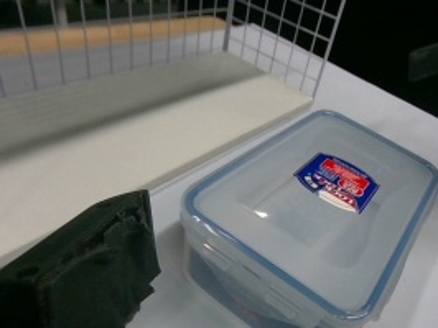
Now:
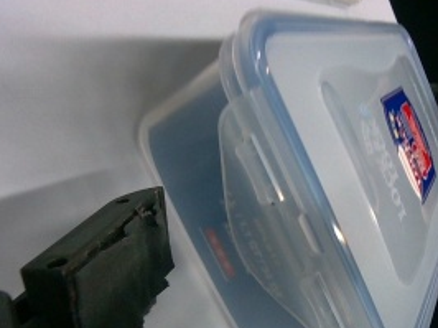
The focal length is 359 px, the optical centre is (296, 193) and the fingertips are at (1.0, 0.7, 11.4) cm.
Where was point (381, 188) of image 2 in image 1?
[304, 224]
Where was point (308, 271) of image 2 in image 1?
[263, 290]
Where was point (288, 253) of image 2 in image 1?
[254, 285]
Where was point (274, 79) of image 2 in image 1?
[204, 215]
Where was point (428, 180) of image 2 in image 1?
[366, 194]
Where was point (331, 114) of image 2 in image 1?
[251, 207]
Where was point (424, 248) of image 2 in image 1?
[367, 239]
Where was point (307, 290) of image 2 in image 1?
[270, 301]
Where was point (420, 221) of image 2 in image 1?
[357, 225]
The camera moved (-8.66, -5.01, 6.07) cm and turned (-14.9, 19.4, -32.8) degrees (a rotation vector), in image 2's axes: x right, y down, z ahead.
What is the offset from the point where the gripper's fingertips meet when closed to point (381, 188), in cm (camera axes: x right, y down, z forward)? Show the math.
In image 1: (304, 224)
Lens distortion: small
Corrected for the turn = (304, 224) rotated by (14.9, -19.4, 32.8) degrees = (192, 97)
Disparity in x = 192 − 381 = -189 px
Pixels from centre = 192 − 296 = -104 px
Depth = (focal length × move right − pixels from centre × move ahead) / disparity = (359 × (-8.66) − (-104) × 6.07) / (-189) = (-3108.94 − (-631.28)) / (-189) = -2477.66 / (-189) = 13.1 cm
Right of the camera = (x − centre x) × depth / focal length = (381 − 296) × 13.1 / 359 = 3.1 cm
Down from the camera = (y − centre y) × depth / focal length = (188 − 193) × 13.1 / 359 = -0.2 cm
Offset = (right, down, depth) − fingertips = (3.1, -0.2, 13.1) − (1.0, 0.7, 11.4) = (2.1, -0.9, 1.7) cm
If I closed now, would that point be between the fingertips? no
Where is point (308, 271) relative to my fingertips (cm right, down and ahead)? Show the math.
In image 1: (263, 290)
Lens distortion: small
Corrected for the turn = (263, 290) rotated by (14.9, -19.4, 32.8) degrees = (114, 132)
Disparity in x = 114 − 308 = -194 px
Pixels from centre = 114 − 296 = -182 px
Depth = (focal length × move right − pixels from centre × move ahead) / disparity = (359 × (-8.66) − (-182) × 6.07) / (-194) = (-3108.94 − (-1104.74)) / (-194) = -2004.2 / (-194) = 10.3 cm
Right of the camera = (x − centre x) × depth / focal length = (308 − 296) × 10.3 / 359 = 0.3 cm
Down from the camera = (y − centre y) × depth / focal length = (271 − 193) × 10.3 / 359 = 2.2 cm
Offset = (right, down, depth) − fingertips = (0.3, 2.2, 10.3) − (1.0, 0.7, 11.4) = (-0.7, 1.5, -1.1) cm
If I closed now, would that point be between the fingertips? maybe
